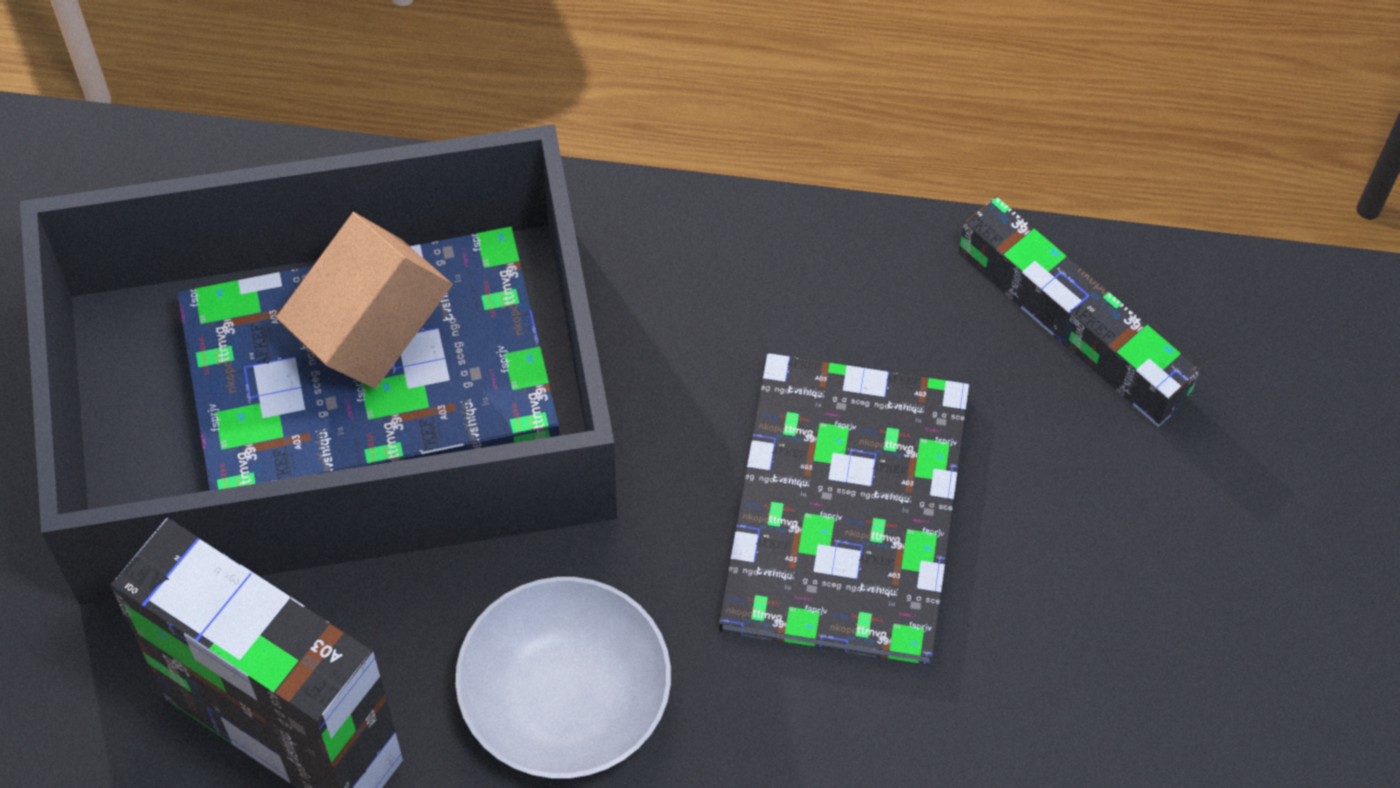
Input: distance camera the book near (350, 421)
Reply in plain English.
Output: That's 1.77 meters.
Input: how far is it the bowl near (563, 677) to the book near (350, 421)
Reply in plain English.
Output: Roughly 0.24 meters.
Input: Work out how far the box near (363, 301) is from the camera's viewpoint. Reply in plain English.
Output: About 1.71 meters.
Input: So how far away from us is the bowl near (563, 677) in this picture? Reply in plain English.
Output: It's roughly 1.71 meters from the lens.
Input: Say the depth of the spot at (465, 714). Reply in plain English.
Output: Roughly 1.67 meters from the viewpoint.
